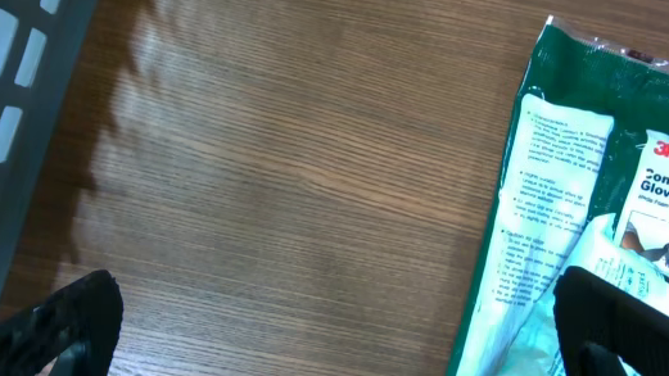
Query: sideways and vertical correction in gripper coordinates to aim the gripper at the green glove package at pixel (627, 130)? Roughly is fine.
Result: Go 0.16 meters to the right and 0.02 meters down.
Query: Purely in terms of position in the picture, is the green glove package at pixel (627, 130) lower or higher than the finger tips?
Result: The green glove package at pixel (627, 130) is higher in the picture.
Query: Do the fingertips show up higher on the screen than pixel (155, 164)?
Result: No.
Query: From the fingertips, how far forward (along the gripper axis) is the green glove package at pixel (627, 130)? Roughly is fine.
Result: Close to 0.14 meters.
